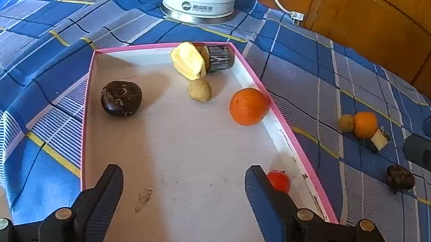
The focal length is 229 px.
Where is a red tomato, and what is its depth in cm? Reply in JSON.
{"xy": [279, 180], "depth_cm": 17.4}
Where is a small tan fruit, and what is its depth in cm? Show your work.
Location: (199, 90)
Endpoints: (188, 90), (212, 90)
Span in the image = 212 − 188 = 24 px
True span ≈ 2.6 cm
Depth = focal length × true span ÷ span in the image = 229 × 2.6 ÷ 24 = 24.8 cm
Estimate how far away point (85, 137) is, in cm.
18.4
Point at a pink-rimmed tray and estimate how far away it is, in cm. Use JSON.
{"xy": [178, 139], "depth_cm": 22.3}
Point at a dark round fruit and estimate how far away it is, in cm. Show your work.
Location: (121, 98)
Endpoints: (101, 97), (142, 100)
Span in the image = √((142 − 101)² + (100 − 97)²) = 41 px
True span ≈ 4.3 cm
Depth = focal length × true span ÷ span in the image = 229 × 4.3 ÷ 41 = 24.0 cm
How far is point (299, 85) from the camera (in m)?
0.310
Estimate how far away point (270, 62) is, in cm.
33.9
